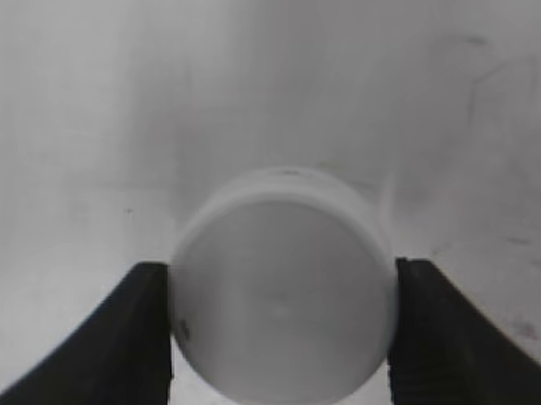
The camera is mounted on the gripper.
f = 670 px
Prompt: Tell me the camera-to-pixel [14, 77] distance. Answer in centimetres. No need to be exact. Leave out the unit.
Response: 13

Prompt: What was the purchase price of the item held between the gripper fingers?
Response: The purchase price cannot be determined from the photo.

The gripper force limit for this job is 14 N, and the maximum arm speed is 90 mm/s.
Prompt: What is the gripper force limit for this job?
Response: 14 N

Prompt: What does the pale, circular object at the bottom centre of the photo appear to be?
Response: A round cap or lid

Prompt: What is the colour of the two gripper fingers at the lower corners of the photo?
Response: Black

